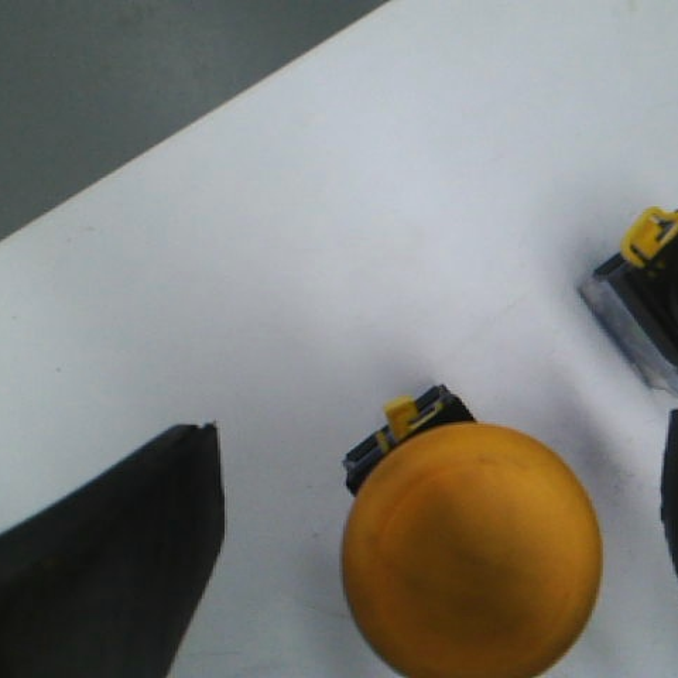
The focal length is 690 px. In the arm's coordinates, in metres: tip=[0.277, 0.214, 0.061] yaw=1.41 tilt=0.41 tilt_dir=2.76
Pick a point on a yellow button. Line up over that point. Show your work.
Yellow button: pixel (472, 550)
Going straight down, the gripper lands at: (438, 508)
Error right in the picture ≈ 0.002 m
Error up in the picture ≈ -0.002 m
Picture right, in the arm's axes = (cos(yaw), sin(yaw)) = (cos(1.41), sin(1.41)) = (0.160, 0.987)
Picture up, in the arm's axes = (-sin(yaw), cos(yaw)) = (-0.987, 0.160)
Move = error right × picture right + error up × picture up = 0.002 × (0.160, 0.987) + (-0.002) × (-0.987, 0.160) = (0.002, 0.002) m
New position = tip + move = (0.277, 0.214) + (0.002, 0.002) = (0.279, 0.216) m
Length of the move = √(0.002² + 0.002²) = 0.003 m
Lined up before moving (within 0.02 m)? 0.003 < 0.02, so yes
